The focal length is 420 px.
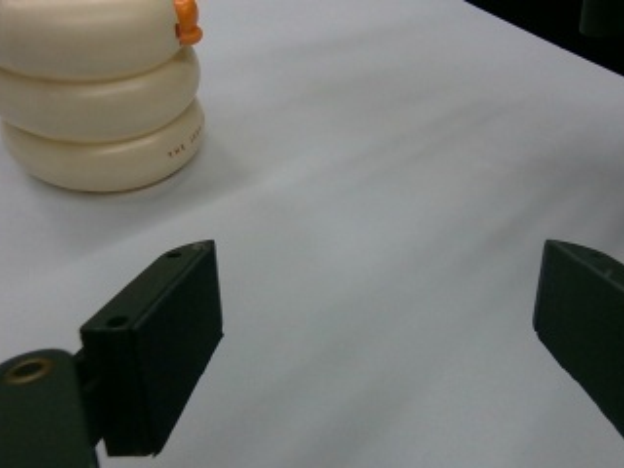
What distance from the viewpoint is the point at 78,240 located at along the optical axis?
0.212 metres

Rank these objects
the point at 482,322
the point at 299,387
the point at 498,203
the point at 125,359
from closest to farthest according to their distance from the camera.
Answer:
the point at 125,359
the point at 299,387
the point at 482,322
the point at 498,203

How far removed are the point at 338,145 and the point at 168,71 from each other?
122 mm

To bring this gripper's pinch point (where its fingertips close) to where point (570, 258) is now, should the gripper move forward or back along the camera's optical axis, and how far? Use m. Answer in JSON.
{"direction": "back", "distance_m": 0.028}

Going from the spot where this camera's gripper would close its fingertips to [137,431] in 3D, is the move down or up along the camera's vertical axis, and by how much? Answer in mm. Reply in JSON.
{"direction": "down", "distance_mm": 25}

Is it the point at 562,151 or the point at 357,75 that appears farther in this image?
the point at 357,75

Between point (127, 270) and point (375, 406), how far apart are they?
0.421 feet

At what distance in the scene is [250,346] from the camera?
0.185 metres

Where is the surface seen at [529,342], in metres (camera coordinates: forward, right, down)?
(0.202, 0.108, 0.054)

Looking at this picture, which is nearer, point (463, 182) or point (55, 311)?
point (55, 311)

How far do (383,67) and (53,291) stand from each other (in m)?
0.318

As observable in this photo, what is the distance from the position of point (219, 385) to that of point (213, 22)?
34.7 centimetres

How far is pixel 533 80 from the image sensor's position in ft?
1.354

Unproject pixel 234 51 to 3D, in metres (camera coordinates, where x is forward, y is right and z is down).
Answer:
(0.366, -0.065, -0.155)

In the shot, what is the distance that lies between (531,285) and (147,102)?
0.724ft

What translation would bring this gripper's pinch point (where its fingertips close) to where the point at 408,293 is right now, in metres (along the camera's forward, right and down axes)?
(0.101, 0.031, 0.023)

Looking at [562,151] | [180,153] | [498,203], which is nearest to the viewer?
[180,153]

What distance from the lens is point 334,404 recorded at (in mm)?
171

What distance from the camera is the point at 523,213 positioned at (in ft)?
0.881

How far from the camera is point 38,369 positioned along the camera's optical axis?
65mm

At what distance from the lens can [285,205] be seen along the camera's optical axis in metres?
0.246

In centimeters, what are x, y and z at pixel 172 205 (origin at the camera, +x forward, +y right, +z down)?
(23.5, -7.5, -1.5)

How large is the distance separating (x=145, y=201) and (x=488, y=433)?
7.95 inches

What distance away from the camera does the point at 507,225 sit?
25.9 cm

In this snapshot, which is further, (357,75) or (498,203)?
(357,75)

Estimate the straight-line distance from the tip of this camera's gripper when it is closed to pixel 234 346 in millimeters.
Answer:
97

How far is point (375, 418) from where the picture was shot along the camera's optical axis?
0.169 metres
